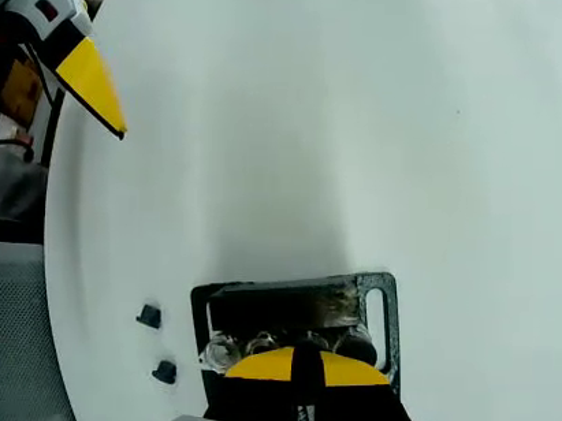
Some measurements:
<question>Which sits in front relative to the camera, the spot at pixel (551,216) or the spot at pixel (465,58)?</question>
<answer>Looking at the spot at pixel (551,216) and the spot at pixel (465,58), the camera sits closer to the spot at pixel (551,216).</answer>
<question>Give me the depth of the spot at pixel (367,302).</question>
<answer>From the lens, the spot at pixel (367,302) is about 7.0 inches away.</answer>
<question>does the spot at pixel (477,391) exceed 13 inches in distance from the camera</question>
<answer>No.</answer>
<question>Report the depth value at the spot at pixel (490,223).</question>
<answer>The distance from the camera to the spot at pixel (490,223) is 6.8 inches.</answer>
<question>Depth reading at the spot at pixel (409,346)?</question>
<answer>The spot at pixel (409,346) appears at a camera distance of 6.7 inches.</answer>
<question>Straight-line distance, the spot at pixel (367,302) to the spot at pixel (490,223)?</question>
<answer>As the crow flies, the spot at pixel (367,302) to the spot at pixel (490,223) is 4.3 inches.</answer>
